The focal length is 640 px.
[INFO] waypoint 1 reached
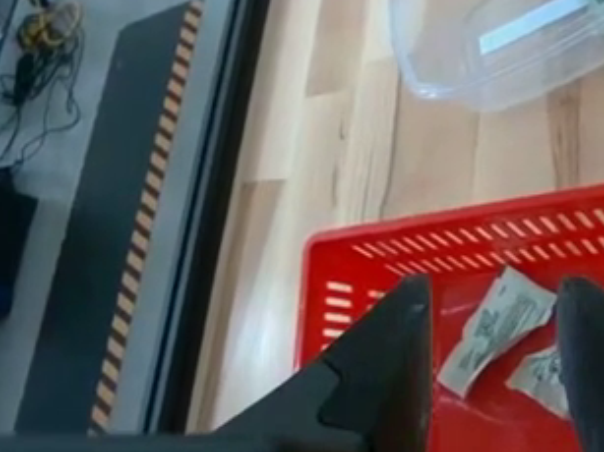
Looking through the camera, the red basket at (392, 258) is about 1 foot away.
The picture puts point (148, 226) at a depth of 6 feet.
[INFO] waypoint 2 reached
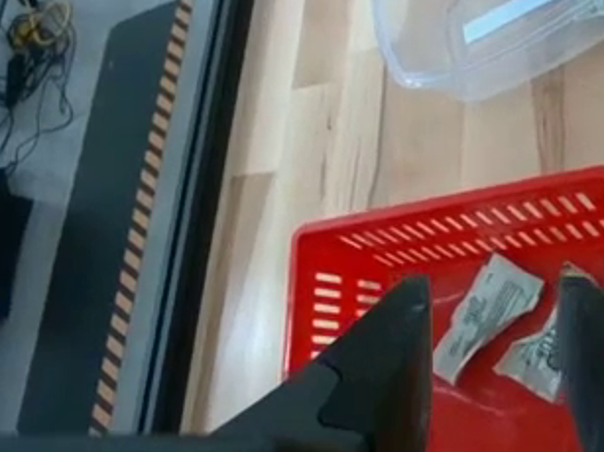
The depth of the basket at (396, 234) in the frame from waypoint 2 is 1 foot.
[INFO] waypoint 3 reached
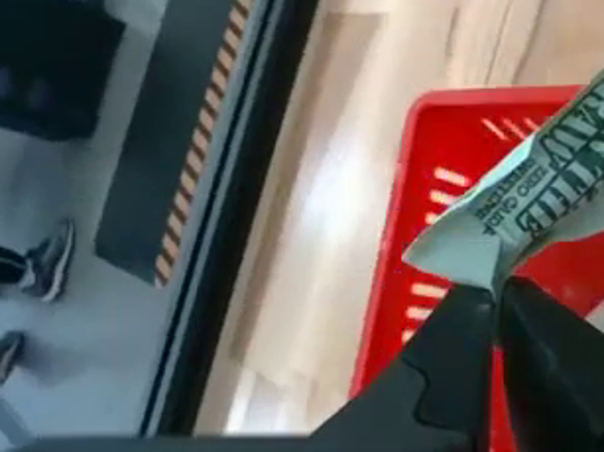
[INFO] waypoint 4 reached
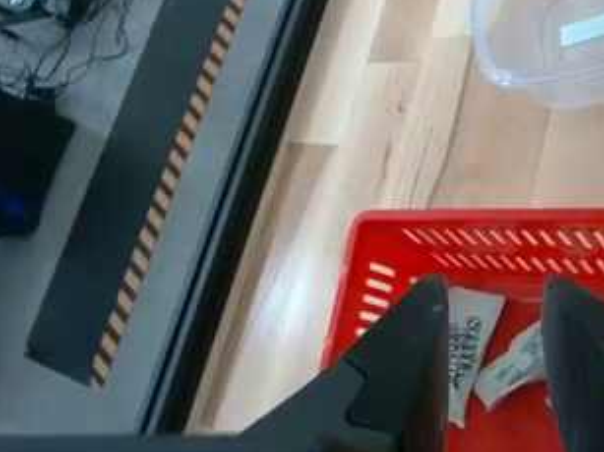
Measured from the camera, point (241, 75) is 6 feet away.
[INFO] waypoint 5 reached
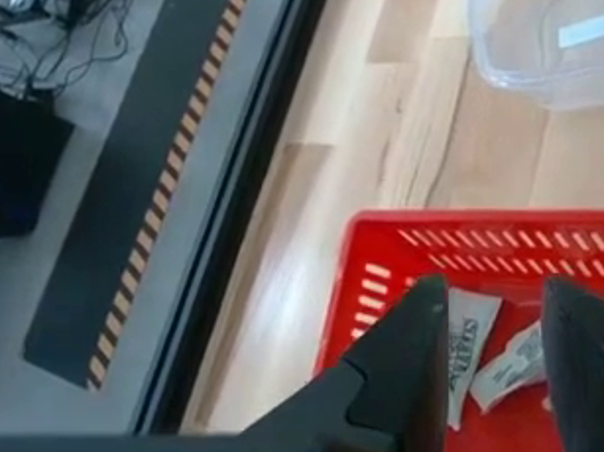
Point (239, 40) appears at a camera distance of 7 feet.
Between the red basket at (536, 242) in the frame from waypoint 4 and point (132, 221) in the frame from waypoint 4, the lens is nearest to the red basket at (536, 242) in the frame from waypoint 4.
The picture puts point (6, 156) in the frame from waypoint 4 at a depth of 8 feet.
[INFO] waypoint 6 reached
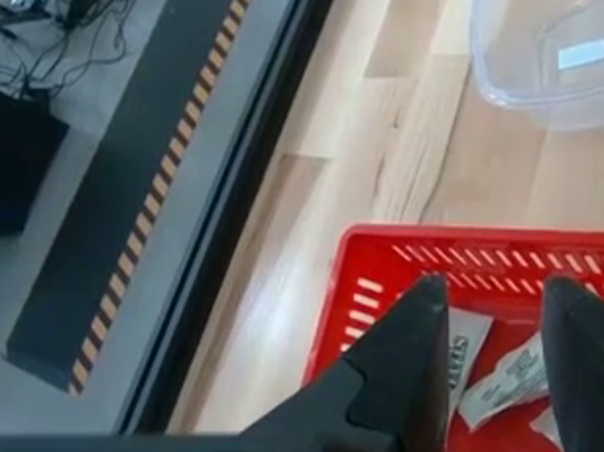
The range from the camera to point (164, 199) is 6 feet.
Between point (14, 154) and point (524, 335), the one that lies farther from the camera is point (14, 154).
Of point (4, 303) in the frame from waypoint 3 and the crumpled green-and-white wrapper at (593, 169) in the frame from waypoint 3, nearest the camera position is the crumpled green-and-white wrapper at (593, 169) in the frame from waypoint 3.
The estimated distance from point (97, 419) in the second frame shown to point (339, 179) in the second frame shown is 6 feet.
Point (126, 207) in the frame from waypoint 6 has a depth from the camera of 7 feet.
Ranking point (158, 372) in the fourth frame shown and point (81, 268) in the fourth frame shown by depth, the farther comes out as point (81, 268) in the fourth frame shown.
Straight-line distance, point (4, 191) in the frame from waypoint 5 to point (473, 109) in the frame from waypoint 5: 7 feet.
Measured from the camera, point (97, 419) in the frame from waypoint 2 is 6 feet away.
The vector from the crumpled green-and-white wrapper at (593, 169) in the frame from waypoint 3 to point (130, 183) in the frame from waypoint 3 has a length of 7 feet.
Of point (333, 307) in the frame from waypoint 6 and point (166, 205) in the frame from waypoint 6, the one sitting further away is point (166, 205) in the frame from waypoint 6.
